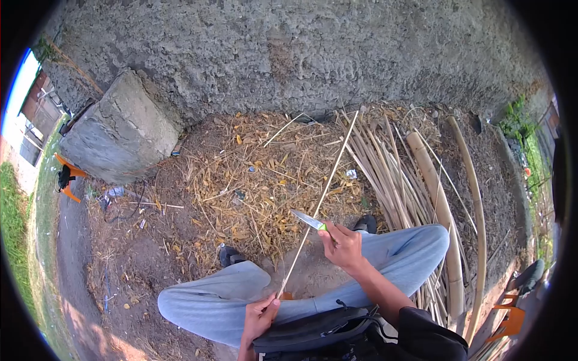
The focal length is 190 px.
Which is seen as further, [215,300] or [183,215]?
[183,215]

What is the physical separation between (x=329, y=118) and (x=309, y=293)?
952 mm

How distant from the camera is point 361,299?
383mm

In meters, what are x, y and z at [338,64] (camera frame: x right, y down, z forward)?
(0.263, -0.555, 0.732)

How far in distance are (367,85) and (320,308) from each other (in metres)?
1.033

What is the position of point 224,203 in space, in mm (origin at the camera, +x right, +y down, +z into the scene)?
(-280, 107, 861)

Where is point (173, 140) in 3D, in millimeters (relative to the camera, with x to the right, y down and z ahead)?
(-635, -232, 925)

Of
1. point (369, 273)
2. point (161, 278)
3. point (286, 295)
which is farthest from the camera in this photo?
point (161, 278)

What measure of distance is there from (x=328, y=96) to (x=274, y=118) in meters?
0.325

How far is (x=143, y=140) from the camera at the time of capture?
2.224 ft

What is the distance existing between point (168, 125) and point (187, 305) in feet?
2.978

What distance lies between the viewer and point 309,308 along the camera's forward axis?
0.393 meters

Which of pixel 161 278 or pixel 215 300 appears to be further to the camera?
pixel 161 278

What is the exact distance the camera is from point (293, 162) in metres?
0.901

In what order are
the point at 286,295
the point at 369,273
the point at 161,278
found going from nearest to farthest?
the point at 369,273 → the point at 286,295 → the point at 161,278

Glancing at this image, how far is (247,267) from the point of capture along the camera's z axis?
674mm

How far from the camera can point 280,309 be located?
406 mm

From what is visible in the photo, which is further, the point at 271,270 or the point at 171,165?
the point at 171,165

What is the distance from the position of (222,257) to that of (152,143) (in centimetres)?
64.4

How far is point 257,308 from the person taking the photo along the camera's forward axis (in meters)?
0.346

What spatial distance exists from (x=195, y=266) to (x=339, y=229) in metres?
0.755

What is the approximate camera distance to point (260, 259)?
2.583 feet

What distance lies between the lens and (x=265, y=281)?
0.690 meters
